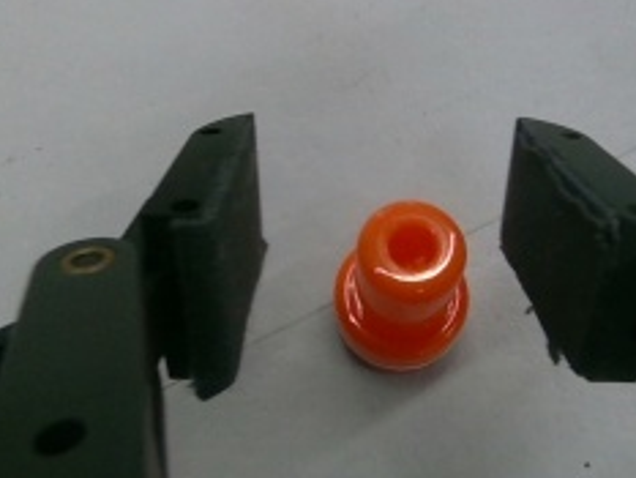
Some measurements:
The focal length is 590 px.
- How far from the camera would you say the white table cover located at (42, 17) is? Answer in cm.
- 16.4 cm, roughly.
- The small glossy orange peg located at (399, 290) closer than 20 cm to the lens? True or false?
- true
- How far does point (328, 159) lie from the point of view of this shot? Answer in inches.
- Roughly 5.5 in.
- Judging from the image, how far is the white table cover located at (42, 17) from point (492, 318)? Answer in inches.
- Straight line: 5.6 in.
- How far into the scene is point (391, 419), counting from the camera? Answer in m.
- I'd estimate 0.116 m.
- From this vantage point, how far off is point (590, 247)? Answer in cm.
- It's 7.8 cm away.
